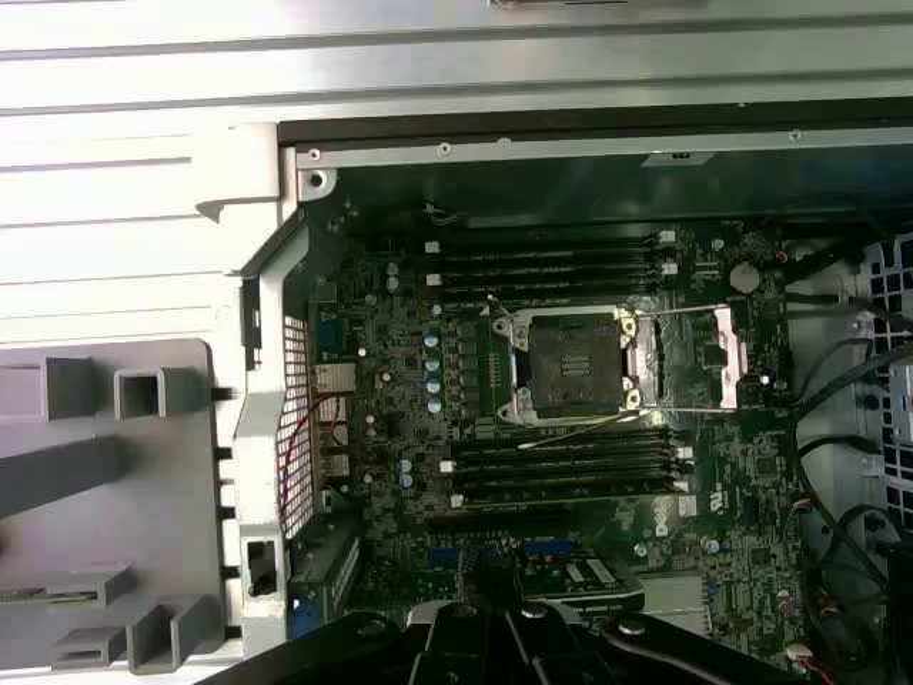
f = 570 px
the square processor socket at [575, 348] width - 6.0 cm.
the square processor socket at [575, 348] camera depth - 36.2 cm.
